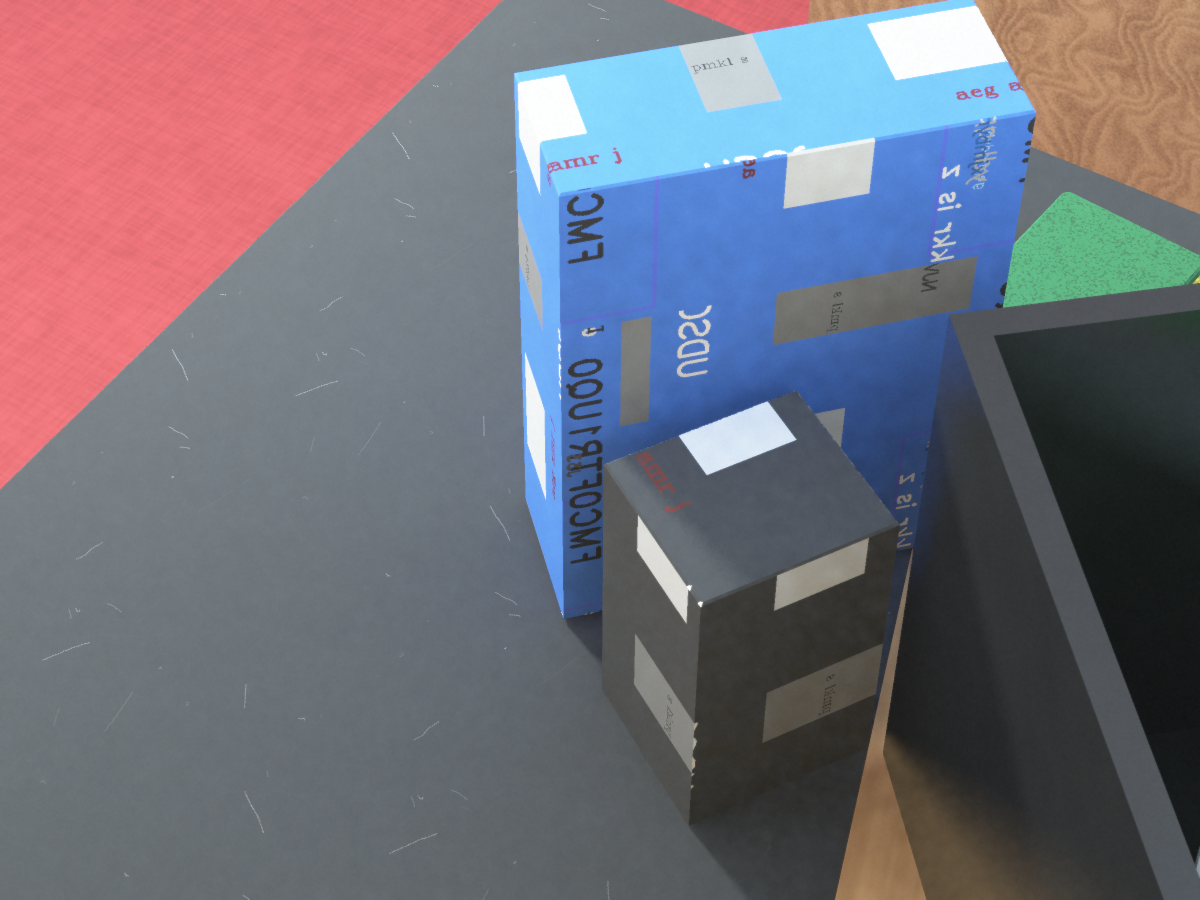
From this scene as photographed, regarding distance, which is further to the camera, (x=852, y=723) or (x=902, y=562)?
(x=902, y=562)

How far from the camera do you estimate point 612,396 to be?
85.8 cm

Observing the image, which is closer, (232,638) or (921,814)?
(921,814)

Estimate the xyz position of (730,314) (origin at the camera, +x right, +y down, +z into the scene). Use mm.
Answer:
(43, -44, 843)

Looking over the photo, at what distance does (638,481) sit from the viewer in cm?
82.5

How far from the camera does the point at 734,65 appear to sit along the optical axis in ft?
2.702

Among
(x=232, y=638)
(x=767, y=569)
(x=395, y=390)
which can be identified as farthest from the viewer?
(x=395, y=390)

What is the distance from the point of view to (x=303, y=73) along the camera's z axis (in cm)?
210.0

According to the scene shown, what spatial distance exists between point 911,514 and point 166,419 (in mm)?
292

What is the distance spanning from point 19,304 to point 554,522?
3.600 ft

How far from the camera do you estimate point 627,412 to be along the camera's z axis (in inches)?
34.11

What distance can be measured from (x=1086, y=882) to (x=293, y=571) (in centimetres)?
37.8

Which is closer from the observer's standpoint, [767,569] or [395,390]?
[767,569]

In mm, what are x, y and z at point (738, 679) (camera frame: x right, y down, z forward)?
(45, 74, 833)

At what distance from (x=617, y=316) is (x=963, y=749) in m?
0.176

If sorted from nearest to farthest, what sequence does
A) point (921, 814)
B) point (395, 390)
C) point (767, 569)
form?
point (767, 569) → point (921, 814) → point (395, 390)

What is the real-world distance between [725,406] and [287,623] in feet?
0.613

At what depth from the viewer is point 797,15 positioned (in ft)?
7.055

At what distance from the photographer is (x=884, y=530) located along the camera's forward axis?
813mm

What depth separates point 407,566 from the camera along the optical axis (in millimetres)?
960

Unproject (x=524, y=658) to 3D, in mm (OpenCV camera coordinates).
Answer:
(-27, 75, 933)

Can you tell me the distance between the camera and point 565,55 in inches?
45.38

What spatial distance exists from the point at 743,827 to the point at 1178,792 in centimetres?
15.1
